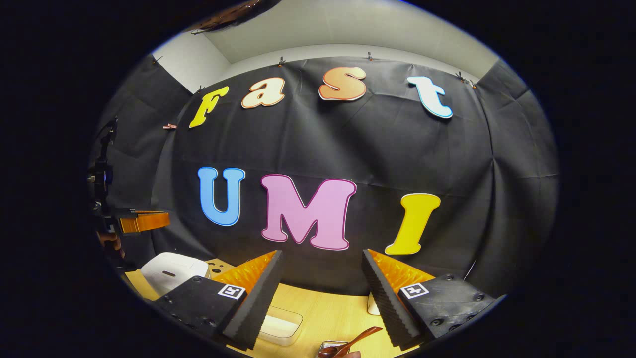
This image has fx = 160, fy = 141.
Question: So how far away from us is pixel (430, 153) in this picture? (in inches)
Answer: 20.1in

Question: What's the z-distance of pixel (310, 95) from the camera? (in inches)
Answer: 24.7in

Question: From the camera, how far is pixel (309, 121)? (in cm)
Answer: 60.0cm

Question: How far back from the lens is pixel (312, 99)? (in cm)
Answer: 62.4cm

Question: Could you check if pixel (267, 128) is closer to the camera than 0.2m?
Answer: no

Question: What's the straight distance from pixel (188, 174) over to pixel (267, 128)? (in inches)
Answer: 21.5in

